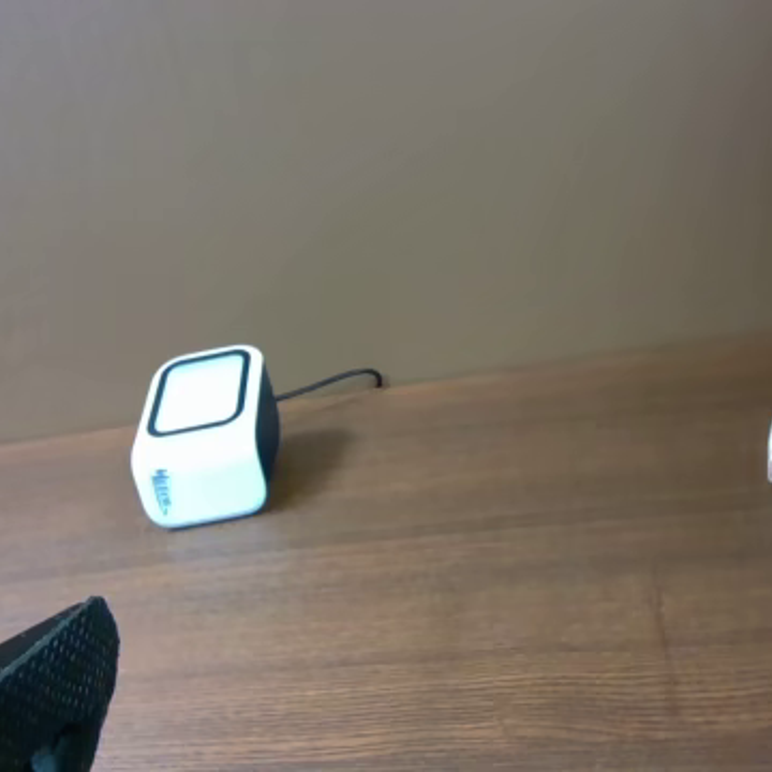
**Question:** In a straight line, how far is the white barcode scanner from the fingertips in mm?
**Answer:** about 410mm

